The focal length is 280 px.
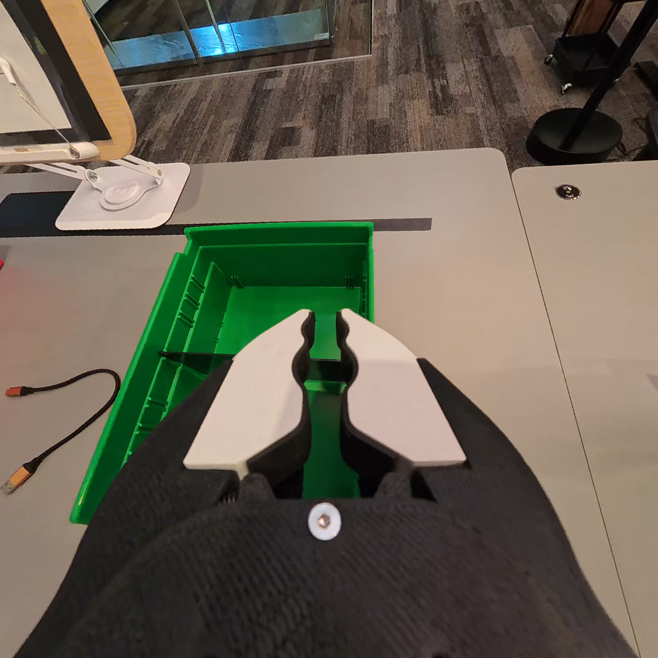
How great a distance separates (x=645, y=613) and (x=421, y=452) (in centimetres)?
34.8

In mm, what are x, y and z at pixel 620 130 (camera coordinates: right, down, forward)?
(1377, -940, 1304)

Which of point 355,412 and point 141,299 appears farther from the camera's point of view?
point 141,299

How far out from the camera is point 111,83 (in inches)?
11.96

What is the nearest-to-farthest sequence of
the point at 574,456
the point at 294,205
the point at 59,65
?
the point at 574,456, the point at 59,65, the point at 294,205

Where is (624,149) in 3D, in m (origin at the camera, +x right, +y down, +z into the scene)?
(1.448, -0.881, 1.352)

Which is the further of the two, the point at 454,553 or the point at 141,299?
the point at 141,299

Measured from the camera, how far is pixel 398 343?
4.09 inches

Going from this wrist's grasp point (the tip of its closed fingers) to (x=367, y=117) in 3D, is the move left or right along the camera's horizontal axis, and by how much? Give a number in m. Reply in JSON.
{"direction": "right", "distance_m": 0.243}

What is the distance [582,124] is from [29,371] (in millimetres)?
2112

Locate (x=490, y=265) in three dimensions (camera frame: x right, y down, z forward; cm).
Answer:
(21.3, -8.4, 36.4)

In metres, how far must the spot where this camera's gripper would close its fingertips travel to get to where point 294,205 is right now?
0.371

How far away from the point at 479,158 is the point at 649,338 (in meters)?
0.343

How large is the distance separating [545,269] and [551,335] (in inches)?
4.77

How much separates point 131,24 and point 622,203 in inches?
193.70

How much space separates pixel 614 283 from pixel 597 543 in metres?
0.311

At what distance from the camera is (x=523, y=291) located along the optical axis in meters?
0.342

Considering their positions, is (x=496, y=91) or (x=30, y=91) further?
(x=496, y=91)

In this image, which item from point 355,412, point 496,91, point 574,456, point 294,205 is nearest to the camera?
point 355,412

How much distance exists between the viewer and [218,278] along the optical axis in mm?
361

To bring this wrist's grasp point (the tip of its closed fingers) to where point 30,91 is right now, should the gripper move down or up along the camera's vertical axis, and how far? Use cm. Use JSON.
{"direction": "up", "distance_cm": 26.3}

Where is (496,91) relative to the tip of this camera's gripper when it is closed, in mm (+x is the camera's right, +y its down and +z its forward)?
(1022, -1445, 1542)

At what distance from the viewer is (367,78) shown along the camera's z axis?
6.386 feet

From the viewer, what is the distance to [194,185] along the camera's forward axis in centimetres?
50.8

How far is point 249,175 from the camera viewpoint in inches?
19.69

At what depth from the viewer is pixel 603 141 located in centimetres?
129.4

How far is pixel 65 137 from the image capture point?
339 mm
